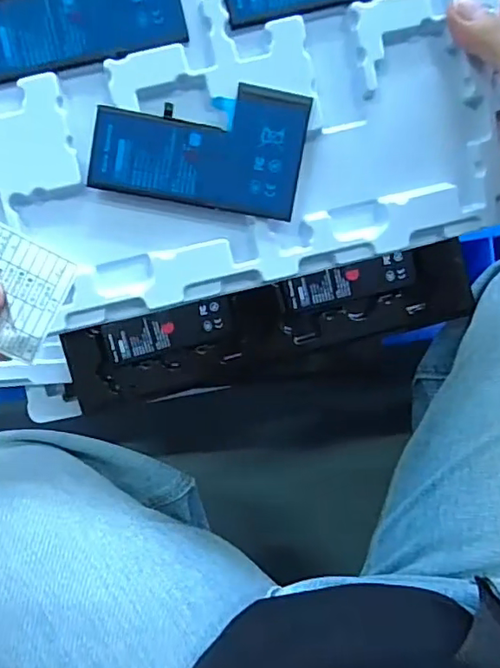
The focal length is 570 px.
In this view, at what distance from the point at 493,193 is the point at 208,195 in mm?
154

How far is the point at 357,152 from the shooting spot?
30.3 centimetres

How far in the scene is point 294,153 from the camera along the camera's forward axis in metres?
0.285

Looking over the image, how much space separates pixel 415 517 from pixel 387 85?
261 millimetres

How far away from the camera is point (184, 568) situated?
36.3 cm

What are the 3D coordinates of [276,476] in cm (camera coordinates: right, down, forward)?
(2.8, 15.3, 62.7)

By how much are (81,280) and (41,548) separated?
156 mm

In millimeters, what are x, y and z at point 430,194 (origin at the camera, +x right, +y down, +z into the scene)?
(94, -74, 306)

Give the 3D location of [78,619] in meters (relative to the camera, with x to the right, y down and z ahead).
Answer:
(-0.095, 0.157, 0.314)

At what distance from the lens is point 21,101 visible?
0.882 ft

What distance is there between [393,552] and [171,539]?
147mm

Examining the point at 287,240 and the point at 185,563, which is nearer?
the point at 287,240

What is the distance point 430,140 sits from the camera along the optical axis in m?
0.310

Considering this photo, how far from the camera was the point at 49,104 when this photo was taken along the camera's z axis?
27.1cm

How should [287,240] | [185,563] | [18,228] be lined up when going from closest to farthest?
1. [18,228]
2. [287,240]
3. [185,563]

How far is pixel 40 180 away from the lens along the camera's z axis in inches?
10.80

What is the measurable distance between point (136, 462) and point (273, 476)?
249 mm

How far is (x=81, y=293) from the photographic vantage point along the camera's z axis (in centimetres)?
28.5

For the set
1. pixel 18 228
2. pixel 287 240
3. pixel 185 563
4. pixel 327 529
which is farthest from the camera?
pixel 327 529

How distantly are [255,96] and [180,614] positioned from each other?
11.57 inches

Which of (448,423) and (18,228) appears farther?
(448,423)

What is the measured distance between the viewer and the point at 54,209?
0.918 ft

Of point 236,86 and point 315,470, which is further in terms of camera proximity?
point 315,470
